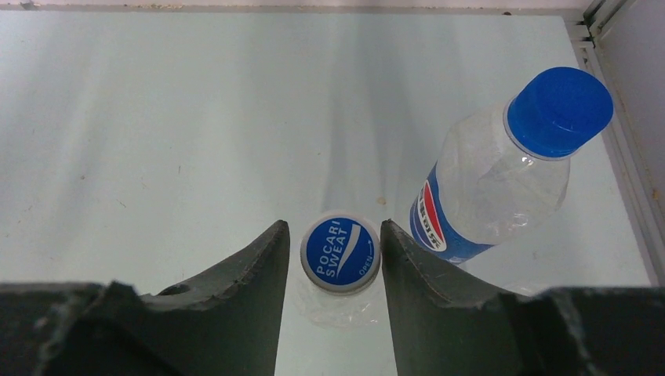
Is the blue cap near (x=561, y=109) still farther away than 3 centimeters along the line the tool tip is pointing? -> No.
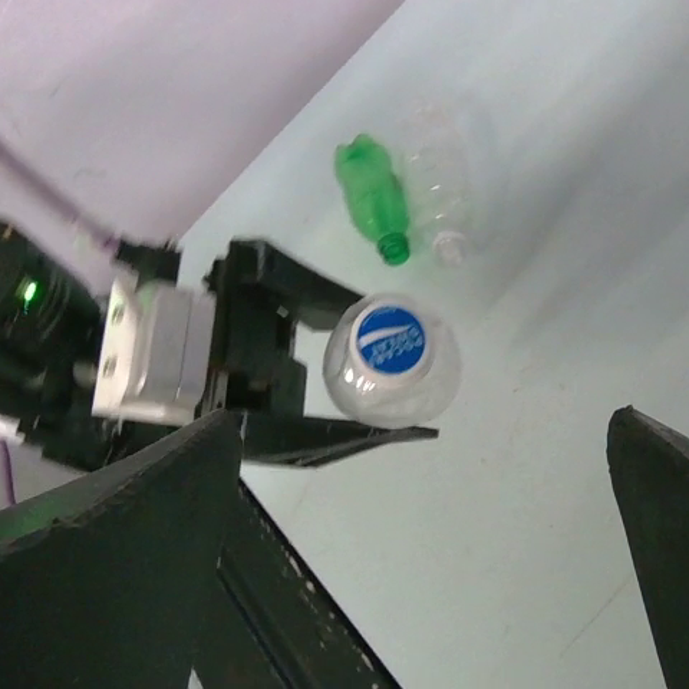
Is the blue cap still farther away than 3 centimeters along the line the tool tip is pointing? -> Yes.
